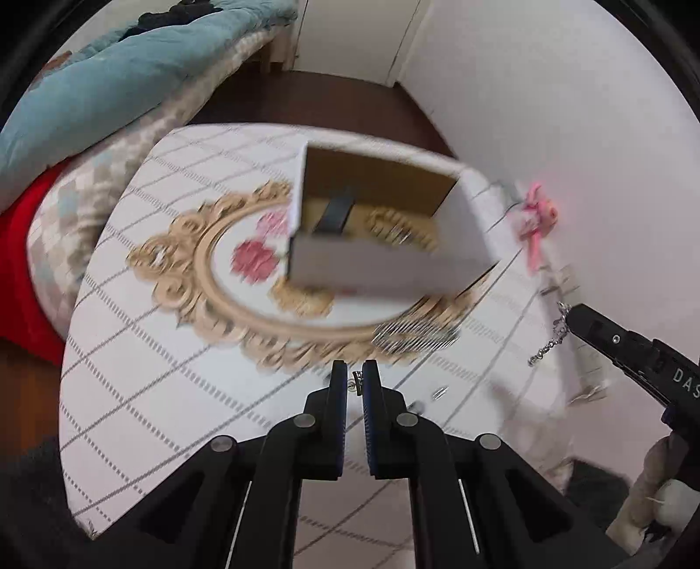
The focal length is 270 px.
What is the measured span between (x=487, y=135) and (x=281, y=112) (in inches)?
40.78

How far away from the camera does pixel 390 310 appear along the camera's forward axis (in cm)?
24.5

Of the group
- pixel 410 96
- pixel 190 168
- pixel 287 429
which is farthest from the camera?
pixel 410 96

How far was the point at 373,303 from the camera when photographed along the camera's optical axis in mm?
243

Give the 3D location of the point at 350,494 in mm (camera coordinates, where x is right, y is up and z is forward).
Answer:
(-1, -149, 164)

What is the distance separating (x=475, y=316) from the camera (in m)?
0.27

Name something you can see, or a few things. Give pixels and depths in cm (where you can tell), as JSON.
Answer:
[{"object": "heavy silver chain", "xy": [416, 339]}, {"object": "blue quilt", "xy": [101, 83]}, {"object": "small gold earring", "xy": [357, 382]}, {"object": "gold chain", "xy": [396, 228]}, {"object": "bench", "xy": [145, 372], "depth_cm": 16.1}, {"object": "open white cardboard box", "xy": [385, 267], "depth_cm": 21.1}]

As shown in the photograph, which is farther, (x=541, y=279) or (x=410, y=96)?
(x=410, y=96)

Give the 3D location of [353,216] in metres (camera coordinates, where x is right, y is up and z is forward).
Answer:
(0.002, 0.087, 0.282)

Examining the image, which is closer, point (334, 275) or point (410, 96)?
point (334, 275)

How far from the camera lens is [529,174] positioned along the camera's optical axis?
0.76 m

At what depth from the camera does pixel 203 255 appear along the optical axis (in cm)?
21.9

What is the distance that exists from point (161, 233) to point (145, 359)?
12.8 centimetres

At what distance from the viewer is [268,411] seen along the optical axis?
179mm

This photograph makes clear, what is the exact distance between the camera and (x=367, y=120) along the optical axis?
129.6 centimetres

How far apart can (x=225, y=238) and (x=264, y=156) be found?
143 millimetres

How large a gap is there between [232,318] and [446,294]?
0.20 meters

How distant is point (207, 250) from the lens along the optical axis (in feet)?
0.73
